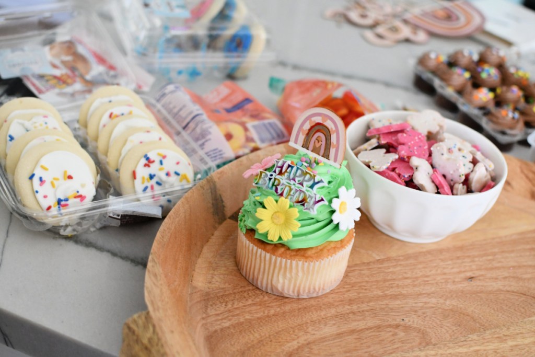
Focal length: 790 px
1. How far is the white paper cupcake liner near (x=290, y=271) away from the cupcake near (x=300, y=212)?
1.6 inches
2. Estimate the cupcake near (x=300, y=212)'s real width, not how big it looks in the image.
2.9 inches
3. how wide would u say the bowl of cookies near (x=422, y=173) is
4.4 inches
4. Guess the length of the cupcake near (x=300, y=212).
4.8 inches
